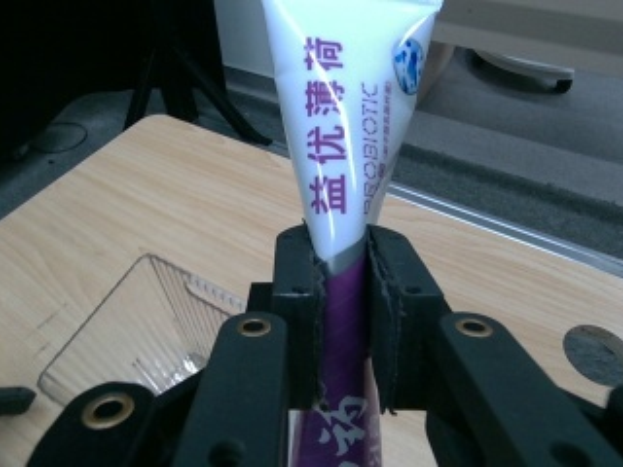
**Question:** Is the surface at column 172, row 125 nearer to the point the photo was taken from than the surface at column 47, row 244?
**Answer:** No.

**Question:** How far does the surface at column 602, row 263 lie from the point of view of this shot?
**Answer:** 43.2 inches.

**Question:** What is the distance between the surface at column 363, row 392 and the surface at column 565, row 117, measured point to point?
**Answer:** 68.1 inches.

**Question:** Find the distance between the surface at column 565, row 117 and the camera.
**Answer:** 59.5 inches.

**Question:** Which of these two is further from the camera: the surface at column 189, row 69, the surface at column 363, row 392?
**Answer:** The surface at column 189, row 69.

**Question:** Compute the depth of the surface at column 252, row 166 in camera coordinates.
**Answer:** 18.8 inches.

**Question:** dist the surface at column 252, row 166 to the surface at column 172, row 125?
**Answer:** 5.5 inches.

